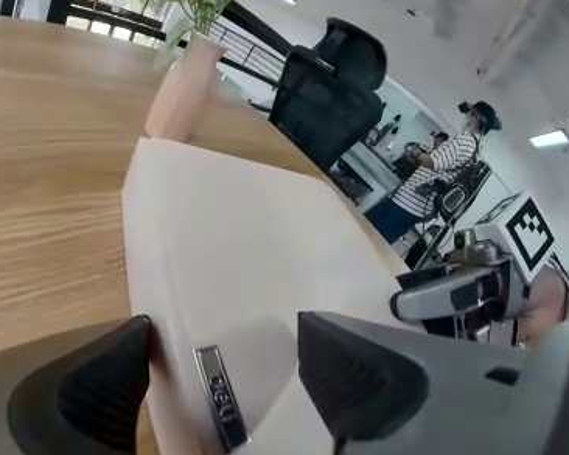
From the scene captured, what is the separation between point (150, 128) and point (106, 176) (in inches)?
4.02

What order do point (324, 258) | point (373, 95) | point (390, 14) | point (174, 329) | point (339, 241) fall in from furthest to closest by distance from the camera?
point (390, 14) → point (373, 95) → point (339, 241) → point (324, 258) → point (174, 329)

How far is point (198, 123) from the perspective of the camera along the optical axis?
33.3cm

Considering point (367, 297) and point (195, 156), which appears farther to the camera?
point (367, 297)

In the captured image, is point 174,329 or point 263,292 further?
point 263,292

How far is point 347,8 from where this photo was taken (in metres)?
4.153

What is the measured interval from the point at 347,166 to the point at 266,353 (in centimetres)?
134.5

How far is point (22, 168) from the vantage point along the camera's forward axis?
10.2 centimetres

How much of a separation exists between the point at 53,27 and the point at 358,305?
0.734 m

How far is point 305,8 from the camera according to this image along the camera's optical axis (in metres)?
4.308

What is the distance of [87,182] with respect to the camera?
0.465 ft

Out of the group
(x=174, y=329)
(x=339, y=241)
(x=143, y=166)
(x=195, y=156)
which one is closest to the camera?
(x=174, y=329)

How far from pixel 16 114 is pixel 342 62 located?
0.907m

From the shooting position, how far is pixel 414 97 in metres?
4.854

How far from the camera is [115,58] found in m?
0.313

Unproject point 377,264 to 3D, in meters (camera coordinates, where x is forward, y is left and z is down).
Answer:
(0.183, -0.071, 0.029)

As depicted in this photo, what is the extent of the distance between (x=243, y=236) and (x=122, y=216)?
10.7 centimetres

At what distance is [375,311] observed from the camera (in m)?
0.157

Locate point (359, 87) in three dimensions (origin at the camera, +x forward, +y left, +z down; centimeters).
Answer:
(73.0, -27.6, -45.9)

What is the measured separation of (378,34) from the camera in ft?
14.039

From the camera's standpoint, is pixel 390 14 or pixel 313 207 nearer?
pixel 313 207

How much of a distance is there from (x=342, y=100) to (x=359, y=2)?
5802 millimetres

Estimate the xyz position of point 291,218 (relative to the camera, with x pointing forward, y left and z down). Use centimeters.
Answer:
(14.9, -0.5, -0.6)
